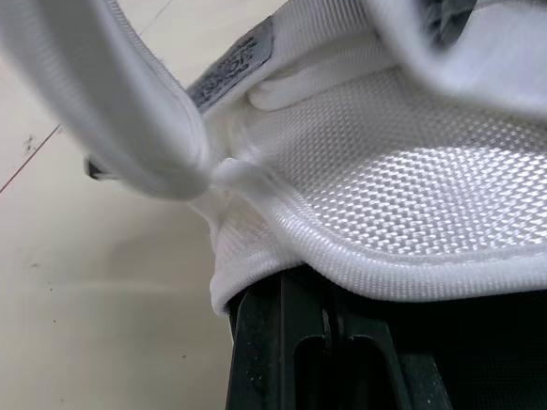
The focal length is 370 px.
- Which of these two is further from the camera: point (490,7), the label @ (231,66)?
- The label @ (231,66) lies farther out.
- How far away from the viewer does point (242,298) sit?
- Maybe 7.0 cm.
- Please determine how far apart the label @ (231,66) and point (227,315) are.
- My estimate is 5.9 cm.
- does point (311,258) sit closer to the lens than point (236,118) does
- Yes
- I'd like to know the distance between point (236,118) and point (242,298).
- It's about 4.4 cm.
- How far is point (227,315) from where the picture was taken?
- Point (227,315) sits about 7.6 cm away.
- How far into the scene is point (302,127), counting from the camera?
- Roughly 7.6 cm from the viewpoint.
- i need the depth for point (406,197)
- About 6.2 cm.
